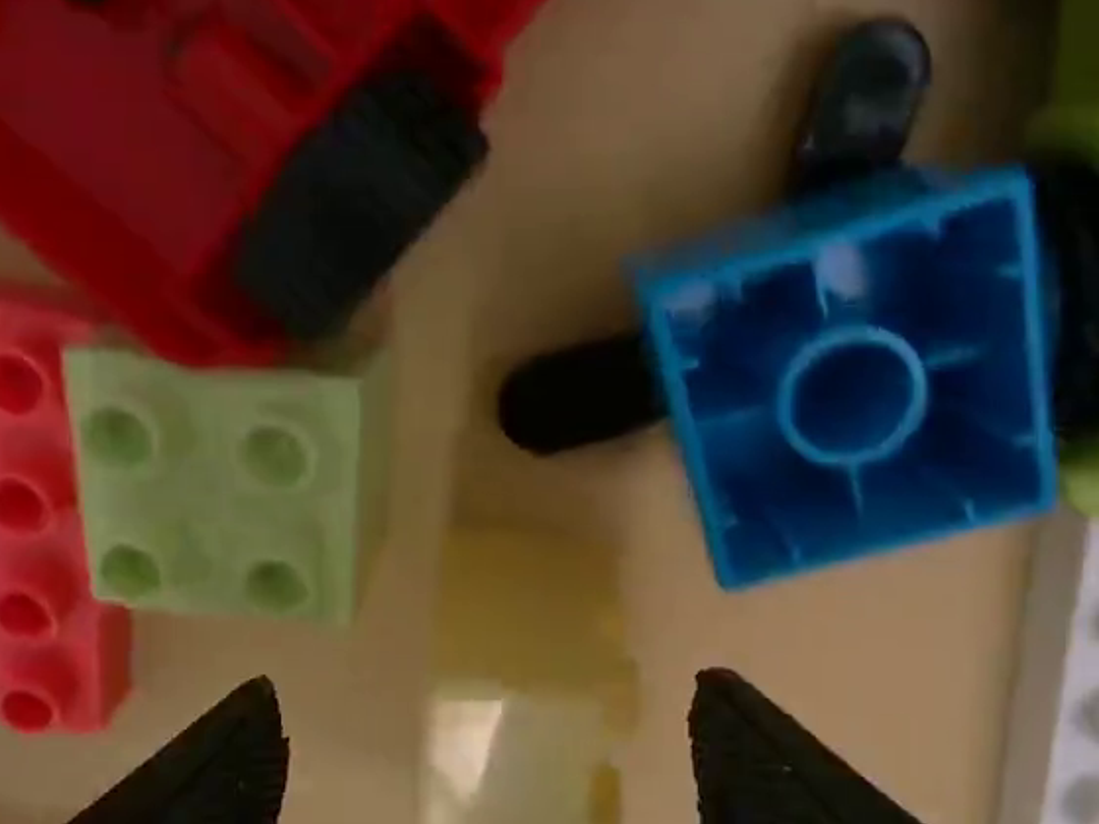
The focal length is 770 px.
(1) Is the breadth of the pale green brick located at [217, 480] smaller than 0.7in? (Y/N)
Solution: N.
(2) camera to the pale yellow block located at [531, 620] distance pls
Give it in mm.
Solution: 91mm.
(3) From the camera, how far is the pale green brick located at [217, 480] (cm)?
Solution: 8.7cm.
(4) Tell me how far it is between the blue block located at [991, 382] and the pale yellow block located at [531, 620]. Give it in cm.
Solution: 5.4cm.
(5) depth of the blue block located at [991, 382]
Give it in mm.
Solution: 72mm.
